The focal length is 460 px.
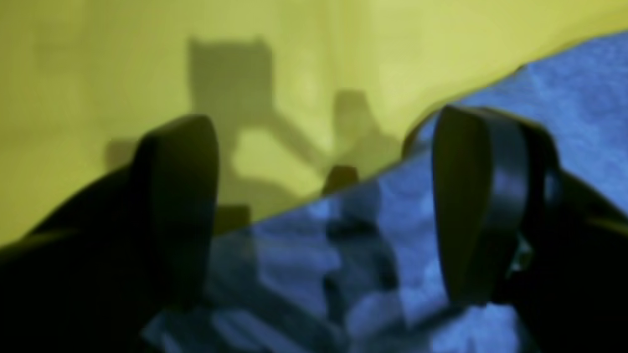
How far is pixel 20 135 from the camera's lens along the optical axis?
213 millimetres

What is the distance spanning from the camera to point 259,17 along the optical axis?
0.221 meters

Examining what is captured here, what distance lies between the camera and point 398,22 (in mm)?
221

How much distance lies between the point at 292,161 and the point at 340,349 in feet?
0.281

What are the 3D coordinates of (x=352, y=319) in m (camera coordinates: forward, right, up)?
(0.196, 0.017, -0.062)

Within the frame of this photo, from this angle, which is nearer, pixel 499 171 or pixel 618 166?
pixel 499 171

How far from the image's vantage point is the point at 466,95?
213 mm

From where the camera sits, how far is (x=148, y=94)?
0.709 feet

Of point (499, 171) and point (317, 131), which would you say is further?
point (317, 131)

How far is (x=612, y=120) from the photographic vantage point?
0.208 m

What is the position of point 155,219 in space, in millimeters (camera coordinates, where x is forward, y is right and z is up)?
(83, -28, -8)

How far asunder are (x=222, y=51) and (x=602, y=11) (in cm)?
19.0

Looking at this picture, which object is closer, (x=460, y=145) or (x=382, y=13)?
(x=460, y=145)

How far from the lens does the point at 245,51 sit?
219mm

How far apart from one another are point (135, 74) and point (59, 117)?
0.040 metres

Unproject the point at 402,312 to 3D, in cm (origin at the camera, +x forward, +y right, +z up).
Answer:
(19.6, 3.8, -5.9)

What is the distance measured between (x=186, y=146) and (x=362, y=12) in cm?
15.1

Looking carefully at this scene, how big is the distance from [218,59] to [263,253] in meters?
0.094

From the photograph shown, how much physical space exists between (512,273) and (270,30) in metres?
0.172

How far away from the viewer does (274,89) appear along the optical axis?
0.217 meters

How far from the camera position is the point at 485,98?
210mm
